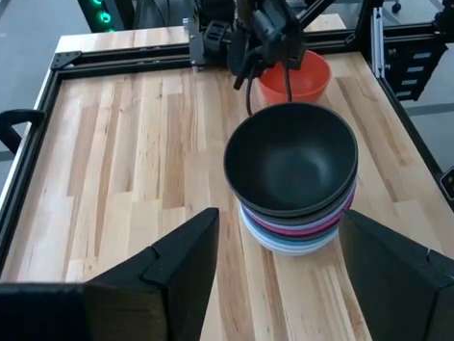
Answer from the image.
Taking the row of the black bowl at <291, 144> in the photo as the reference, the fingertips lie below it.
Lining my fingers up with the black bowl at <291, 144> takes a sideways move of 1.3 in right.
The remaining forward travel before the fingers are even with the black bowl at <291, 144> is 11.5 in.
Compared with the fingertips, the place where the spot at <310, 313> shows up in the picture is lower.
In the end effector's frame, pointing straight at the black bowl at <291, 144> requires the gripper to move down.
